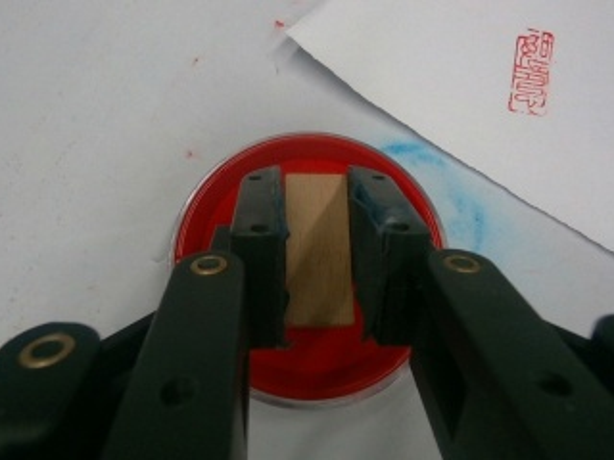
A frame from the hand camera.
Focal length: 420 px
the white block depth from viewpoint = White block not found.
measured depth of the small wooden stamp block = 4 in.
